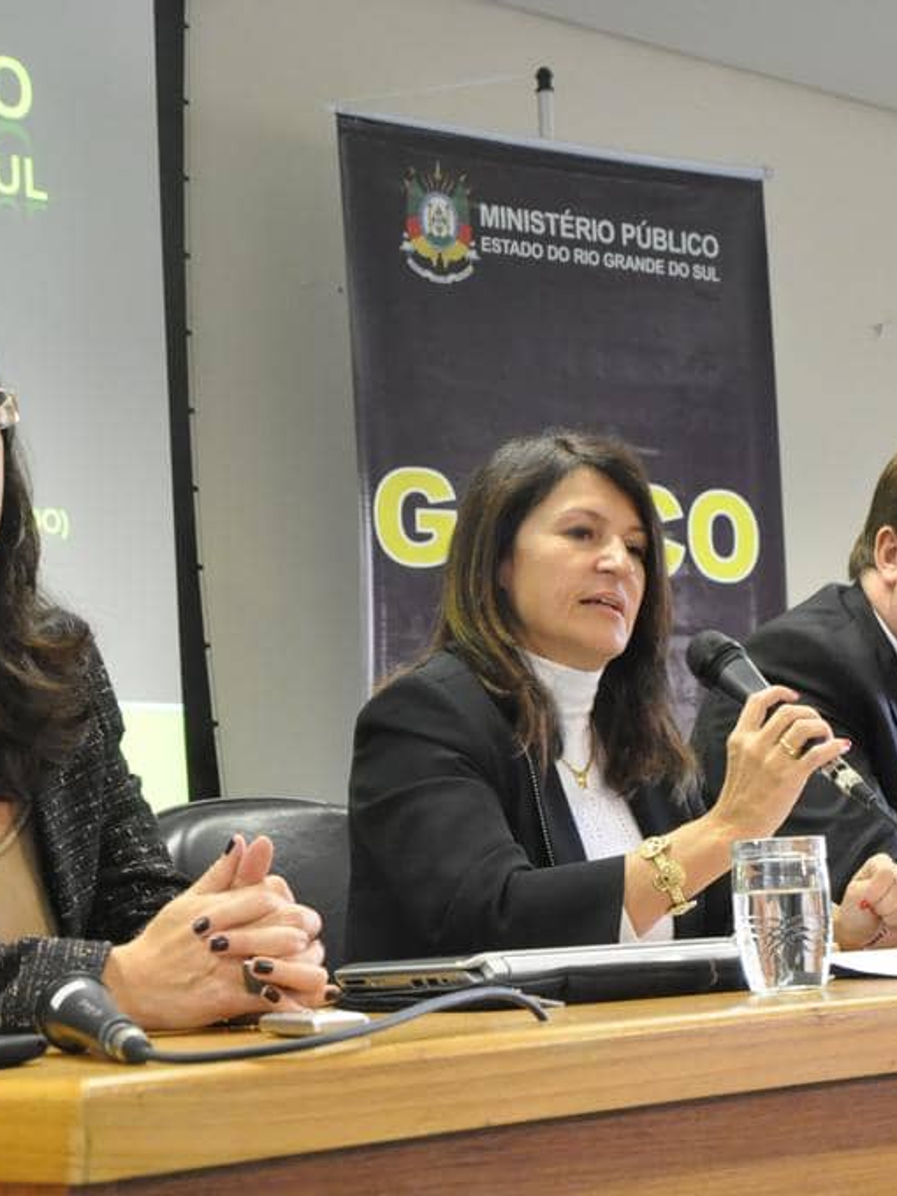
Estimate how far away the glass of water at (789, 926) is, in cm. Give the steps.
Edges: (779, 837), (786, 993)
True span across the line of sight ≈ 11.7 cm
Apparent span = √((786 - 779)² + (993 - 837)²) = 156 px
Focal length ≈ 2040 px
Depth = focal length × true span / apparent span = 2040 × 11.7 / 156 = 153.0 cm
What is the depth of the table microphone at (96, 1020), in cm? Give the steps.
Edges: (41, 1031), (144, 1031)
True span across the line of sight ≈ 5.7 cm
Apparent span = 144 - 41 = 103 px
Depth = focal length × true span / apparent span = 2040 × 5.7 / 103 = 112.9 cm
